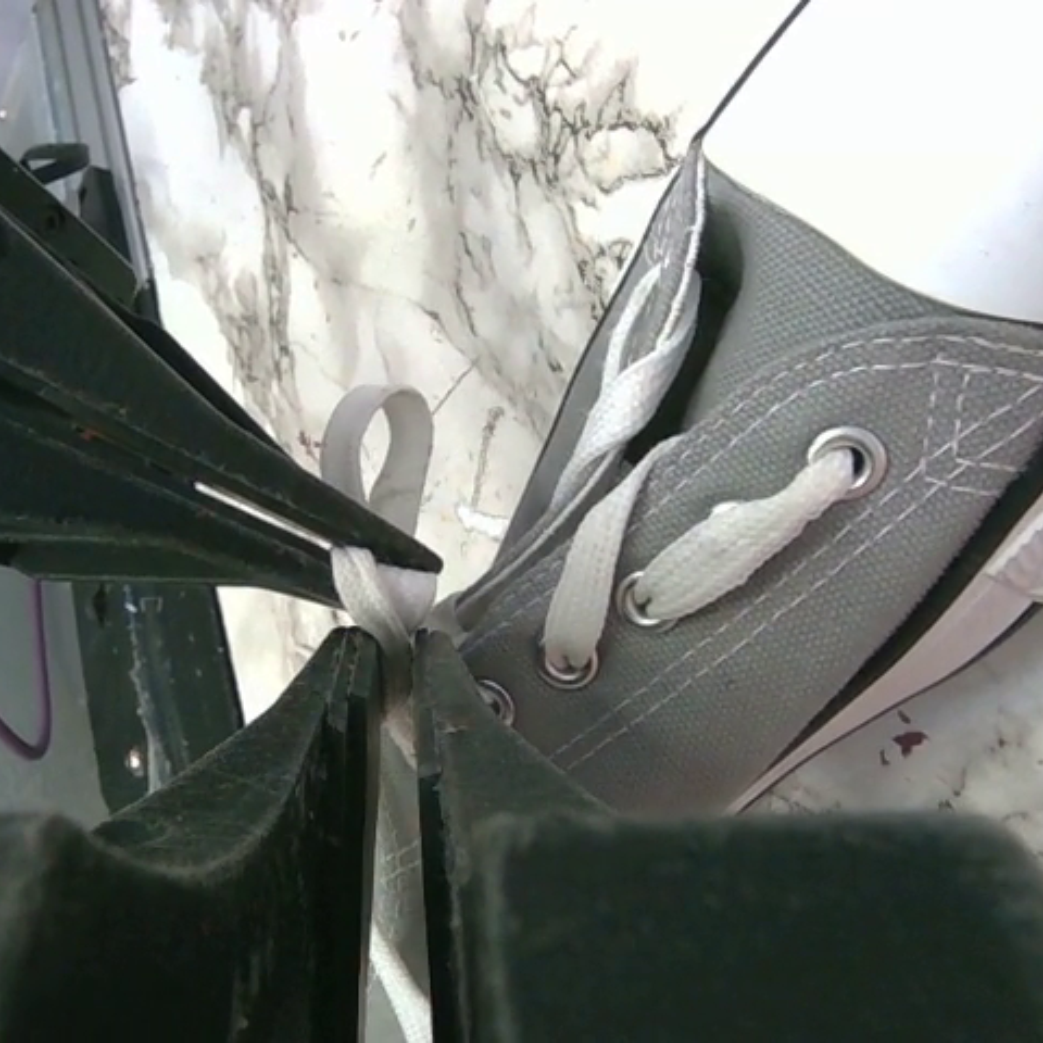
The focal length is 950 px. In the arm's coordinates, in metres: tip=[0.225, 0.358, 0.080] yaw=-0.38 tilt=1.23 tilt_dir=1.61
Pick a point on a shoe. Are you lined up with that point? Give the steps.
Shoe: pixel (963, 266)
Going straight down, the gripper lands at: (658, 651)
Offset right in the picture ≈ 0.080 m
Offset up in the picture ≈ 0.042 m
Picture right, in the arm's axes = (cos(yaw), sin(yaw)) = (cos(-0.38), sin(-0.38)) = (0.929, -0.371)
Picture up, in the arm's axes = (-sin(yaw), cos(yaw)) = (0.371, 0.929)
Move = offset right · picture right + offset up · picture up = 0.080 · (0.929, -0.371) + 0.042 · (0.371, 0.929) = (0.090, 0.009) m
Target = tip + move = (0.225, 0.358) + (0.090, 0.009) = (0.315, 0.367) m
Length of the move = √(0.090² + 0.009²) = 0.090 m
Lined up (within 0.02 m)? 0.090 ≥ 0.02, so no
